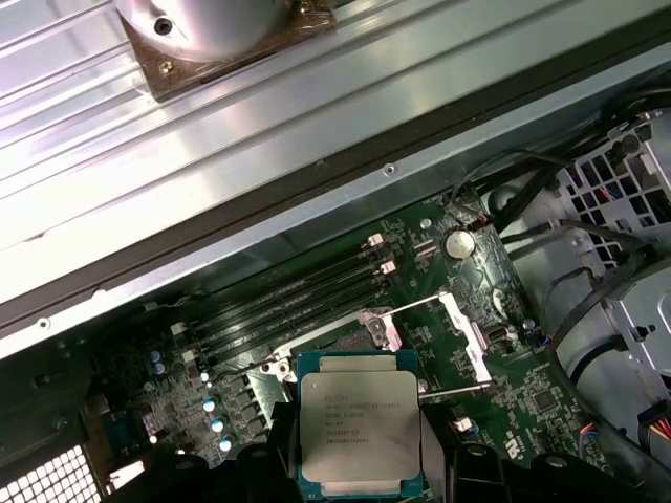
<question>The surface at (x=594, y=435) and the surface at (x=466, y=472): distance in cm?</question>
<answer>24.9cm.</answer>
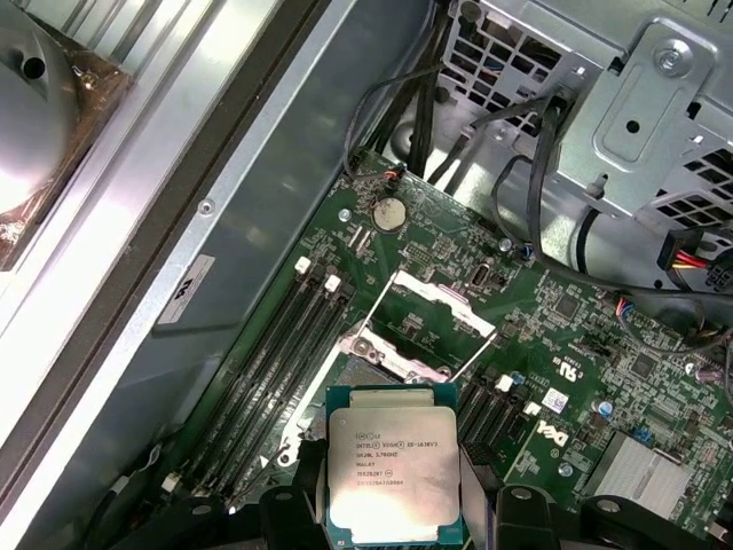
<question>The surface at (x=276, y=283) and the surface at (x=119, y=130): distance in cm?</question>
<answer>15.7cm.</answer>
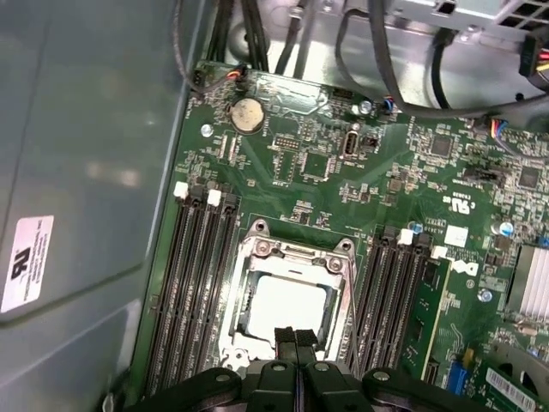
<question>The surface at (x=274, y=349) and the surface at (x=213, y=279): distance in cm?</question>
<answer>5.8cm.</answer>
